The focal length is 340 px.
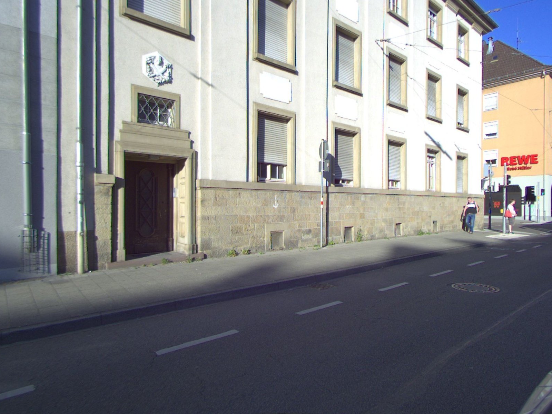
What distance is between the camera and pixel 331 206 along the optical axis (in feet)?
36.8

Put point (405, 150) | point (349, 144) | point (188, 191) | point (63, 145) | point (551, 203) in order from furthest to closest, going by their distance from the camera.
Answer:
point (551, 203) > point (405, 150) > point (349, 144) > point (188, 191) > point (63, 145)

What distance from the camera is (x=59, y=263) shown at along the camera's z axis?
6528 mm

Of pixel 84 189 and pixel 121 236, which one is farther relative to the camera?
pixel 121 236

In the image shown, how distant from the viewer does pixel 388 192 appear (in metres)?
13.3

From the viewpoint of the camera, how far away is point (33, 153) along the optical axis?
6211mm

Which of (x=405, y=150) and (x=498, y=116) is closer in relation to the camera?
(x=405, y=150)

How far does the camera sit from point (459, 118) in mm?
18058

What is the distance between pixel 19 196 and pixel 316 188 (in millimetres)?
7380

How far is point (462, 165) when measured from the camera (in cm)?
1831

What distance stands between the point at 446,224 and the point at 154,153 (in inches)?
560

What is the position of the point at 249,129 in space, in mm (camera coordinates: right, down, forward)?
(-702, -2024, 9288)

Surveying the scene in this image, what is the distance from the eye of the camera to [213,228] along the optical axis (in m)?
8.51

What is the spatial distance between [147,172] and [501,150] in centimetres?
3594

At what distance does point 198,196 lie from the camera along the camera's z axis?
8361 millimetres

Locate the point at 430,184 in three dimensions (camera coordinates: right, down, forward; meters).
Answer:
(7.39, -1.05, 16.20)

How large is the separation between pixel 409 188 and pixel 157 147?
10.6 m

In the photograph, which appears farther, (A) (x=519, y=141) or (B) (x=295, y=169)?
(A) (x=519, y=141)

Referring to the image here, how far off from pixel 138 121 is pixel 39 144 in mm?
1919

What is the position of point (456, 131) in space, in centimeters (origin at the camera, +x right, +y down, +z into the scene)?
(921, -368, 1722)

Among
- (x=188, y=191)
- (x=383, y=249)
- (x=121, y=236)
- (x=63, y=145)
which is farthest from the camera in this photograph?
(x=383, y=249)

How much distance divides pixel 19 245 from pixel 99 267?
1358 millimetres

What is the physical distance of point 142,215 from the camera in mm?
8239
